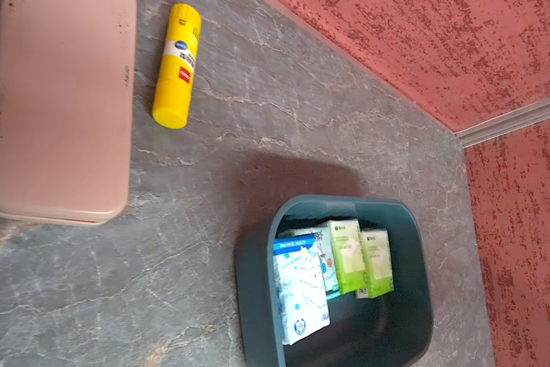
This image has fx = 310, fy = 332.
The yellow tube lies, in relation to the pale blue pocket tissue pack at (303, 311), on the left side of it in the image.
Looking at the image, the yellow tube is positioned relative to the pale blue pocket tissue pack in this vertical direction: up.
